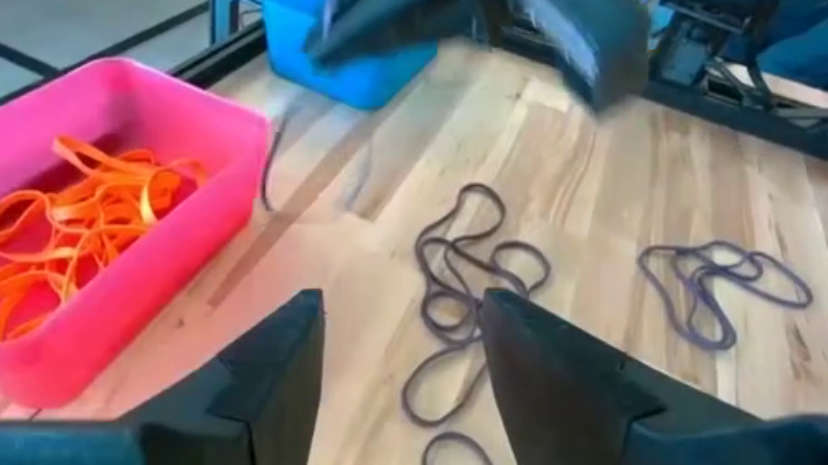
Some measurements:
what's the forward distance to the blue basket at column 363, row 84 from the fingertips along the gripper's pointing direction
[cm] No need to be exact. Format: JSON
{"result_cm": 35}
